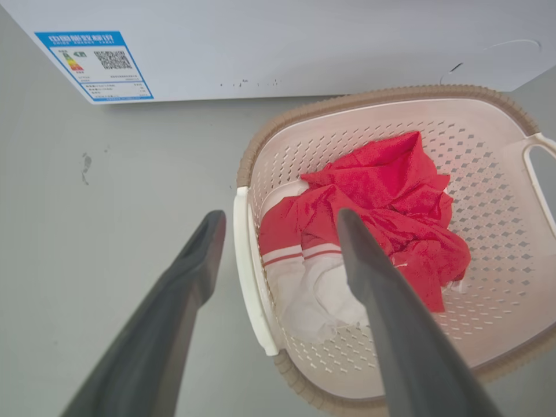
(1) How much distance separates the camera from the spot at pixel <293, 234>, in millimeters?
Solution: 321 millimeters.
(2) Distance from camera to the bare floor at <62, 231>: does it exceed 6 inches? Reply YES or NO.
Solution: YES.
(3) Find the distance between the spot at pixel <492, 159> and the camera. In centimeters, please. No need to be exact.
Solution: 30 centimeters.
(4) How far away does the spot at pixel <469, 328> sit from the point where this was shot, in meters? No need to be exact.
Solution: 0.28 meters.
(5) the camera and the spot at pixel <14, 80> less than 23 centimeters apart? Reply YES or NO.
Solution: NO.
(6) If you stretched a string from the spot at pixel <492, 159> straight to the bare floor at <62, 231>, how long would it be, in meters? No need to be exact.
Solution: 0.51 meters.
